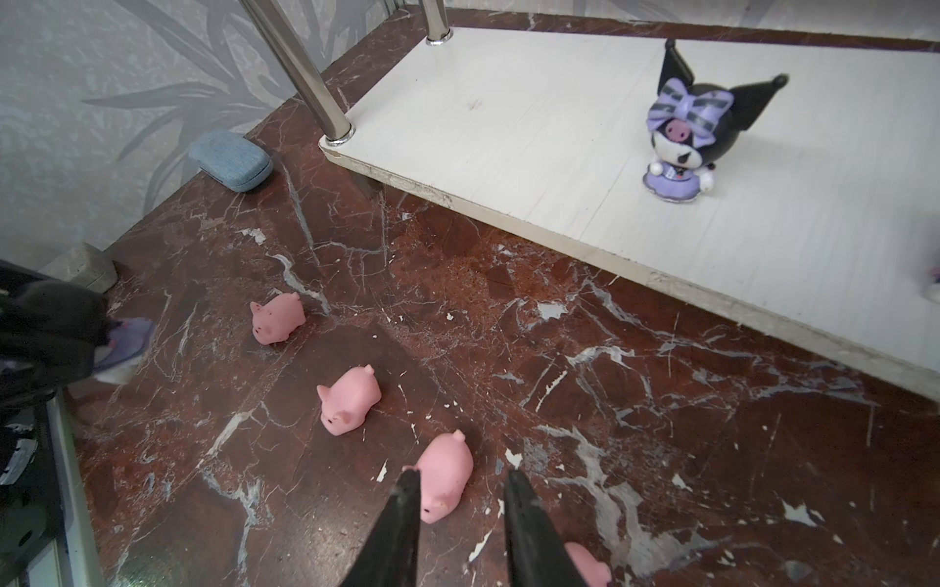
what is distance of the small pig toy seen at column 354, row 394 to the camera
Approx. 22.8 centimeters.
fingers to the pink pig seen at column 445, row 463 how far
Approx. 10.4 centimeters.
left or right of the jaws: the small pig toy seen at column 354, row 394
Left.
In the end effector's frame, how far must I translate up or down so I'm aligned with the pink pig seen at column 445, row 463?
Down 7.9 centimeters.
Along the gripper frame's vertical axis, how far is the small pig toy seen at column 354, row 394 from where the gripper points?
Down 7.2 centimeters.
